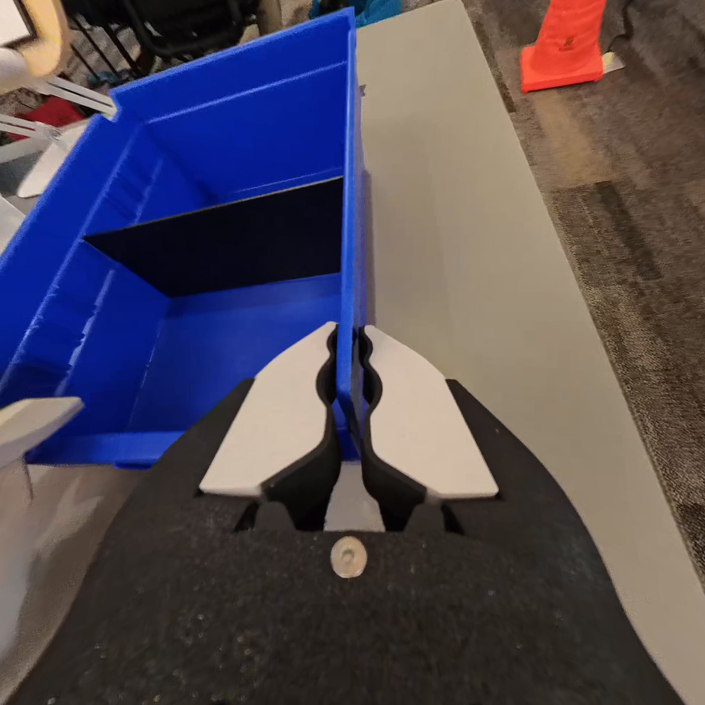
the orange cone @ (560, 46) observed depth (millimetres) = 1188
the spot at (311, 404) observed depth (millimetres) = 84
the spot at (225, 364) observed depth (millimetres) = 230
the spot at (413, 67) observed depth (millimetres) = 347
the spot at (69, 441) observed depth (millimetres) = 163
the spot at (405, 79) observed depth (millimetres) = 341
